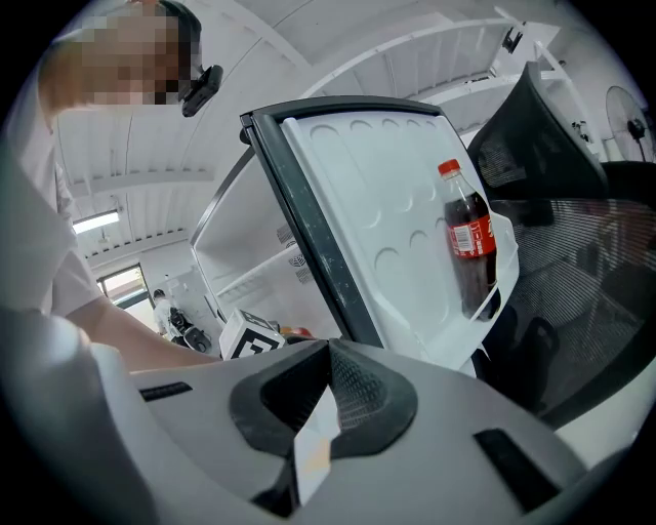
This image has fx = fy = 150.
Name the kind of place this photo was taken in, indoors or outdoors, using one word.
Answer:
Indoors
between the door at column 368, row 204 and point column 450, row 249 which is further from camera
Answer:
Point column 450, row 249
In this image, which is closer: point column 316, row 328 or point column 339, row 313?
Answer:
Point column 339, row 313
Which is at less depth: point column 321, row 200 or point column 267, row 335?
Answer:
Point column 321, row 200
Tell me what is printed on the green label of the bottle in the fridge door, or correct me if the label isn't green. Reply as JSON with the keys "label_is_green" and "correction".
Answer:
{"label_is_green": false, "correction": "The label on the bottle is red with white markings, not green."}
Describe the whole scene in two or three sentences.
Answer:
A small white fridge with a dark-edged door stands open in a bright room with a white ceiling, and a bottle of dark drink sits in the door rack. A person in a light shirt, with a blurred face and something dark worn on the head, leans in on the left, near a box with a black-and-white pattern. A black mesh office chair and a fan are on the right, and the grey body of the gripper fills the bottom of the view.
